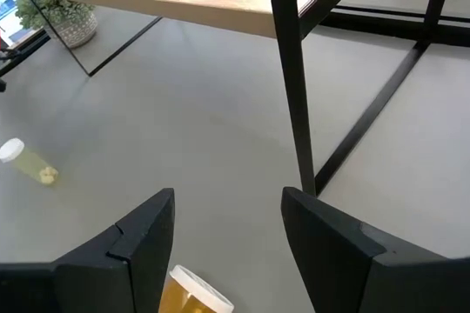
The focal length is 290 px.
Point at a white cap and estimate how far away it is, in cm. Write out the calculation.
Pixel: (11, 149)
Edge pixels: (1, 160), (20, 140)
Size in the image = √((20 − 1)² + (160 − 140)²) = 28 px
Physical size ≈ 2.7 cm
Depth = focal length × physical size ÷ size in the image = 290 × 2.7 ÷ 28 = 28.0 cm
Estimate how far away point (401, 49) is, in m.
0.282
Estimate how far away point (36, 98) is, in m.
0.486
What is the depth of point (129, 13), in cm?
57.0
